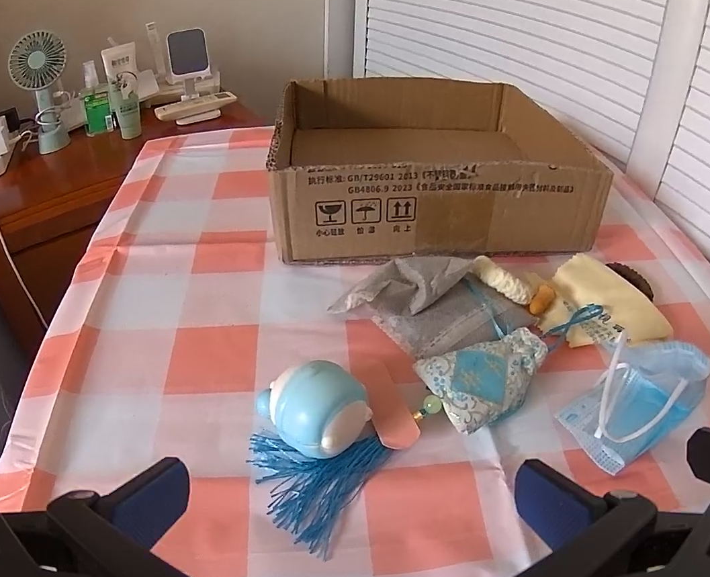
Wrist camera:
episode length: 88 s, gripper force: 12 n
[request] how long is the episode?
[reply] the episode is 88 s long.
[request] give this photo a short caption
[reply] clutter on a checkered tablecloth
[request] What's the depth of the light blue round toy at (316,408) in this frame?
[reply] roughly 8.7 inches
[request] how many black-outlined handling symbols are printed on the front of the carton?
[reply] three
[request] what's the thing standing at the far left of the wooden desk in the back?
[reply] it's a small green fan.
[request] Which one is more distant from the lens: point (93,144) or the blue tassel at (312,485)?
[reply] point (93,144)
